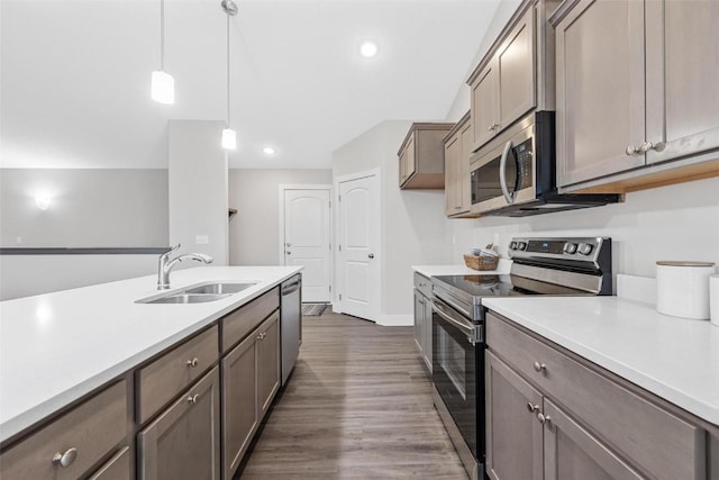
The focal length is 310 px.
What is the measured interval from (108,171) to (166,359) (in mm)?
6231

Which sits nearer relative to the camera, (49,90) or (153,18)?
(153,18)

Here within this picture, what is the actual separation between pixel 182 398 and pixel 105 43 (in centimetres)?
377

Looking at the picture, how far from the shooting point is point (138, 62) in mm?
3305

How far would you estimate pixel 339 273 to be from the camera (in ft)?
15.9

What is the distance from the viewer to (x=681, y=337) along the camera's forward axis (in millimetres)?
812

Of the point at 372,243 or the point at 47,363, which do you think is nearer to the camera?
the point at 47,363

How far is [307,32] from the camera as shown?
292 centimetres

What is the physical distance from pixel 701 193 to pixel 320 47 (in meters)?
3.07

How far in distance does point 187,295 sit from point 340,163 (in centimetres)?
341

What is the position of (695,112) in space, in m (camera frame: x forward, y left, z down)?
(0.78, -0.84, -0.32)

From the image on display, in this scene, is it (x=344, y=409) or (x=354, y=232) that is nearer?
(x=344, y=409)

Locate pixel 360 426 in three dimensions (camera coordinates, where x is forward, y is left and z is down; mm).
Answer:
(1976, -4, 1180)

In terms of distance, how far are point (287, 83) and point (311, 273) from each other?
3.16 m

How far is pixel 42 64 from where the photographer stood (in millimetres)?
3336

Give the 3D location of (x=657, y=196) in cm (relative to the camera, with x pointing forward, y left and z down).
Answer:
(119, -114, -17)

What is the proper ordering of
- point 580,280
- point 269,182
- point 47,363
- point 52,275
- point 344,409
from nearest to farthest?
point 47,363
point 580,280
point 344,409
point 52,275
point 269,182

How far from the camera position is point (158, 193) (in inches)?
219

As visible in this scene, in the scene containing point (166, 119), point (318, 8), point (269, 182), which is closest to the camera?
point (318, 8)

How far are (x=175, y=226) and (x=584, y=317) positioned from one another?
14.2 ft

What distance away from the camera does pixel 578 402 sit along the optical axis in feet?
2.64

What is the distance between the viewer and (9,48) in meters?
3.14

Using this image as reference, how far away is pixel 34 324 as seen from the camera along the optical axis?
3.28 feet
